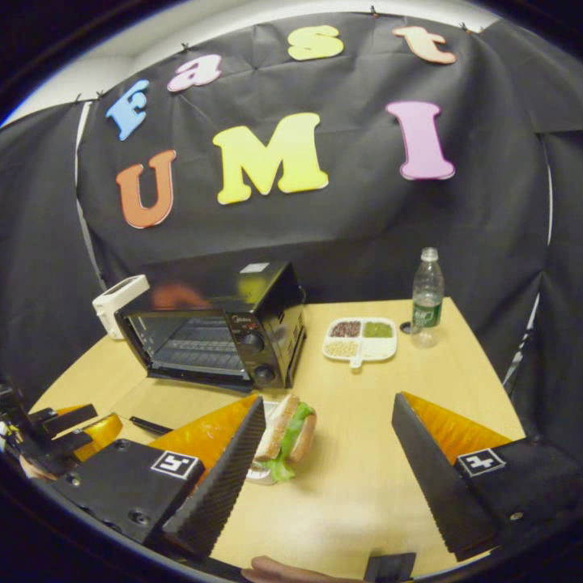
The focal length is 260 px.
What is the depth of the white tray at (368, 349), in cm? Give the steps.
True size ≈ 15.9 cm
Opposite edges: (323, 343), (397, 343)
Apparent size = 397 - 323 = 74 px
Distance from the camera = focal length * true size / apparent size = 260 * 15.9 / 74 = 55.9 cm
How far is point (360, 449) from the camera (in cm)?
31.1
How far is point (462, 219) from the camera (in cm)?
66.3
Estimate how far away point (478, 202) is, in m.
0.632
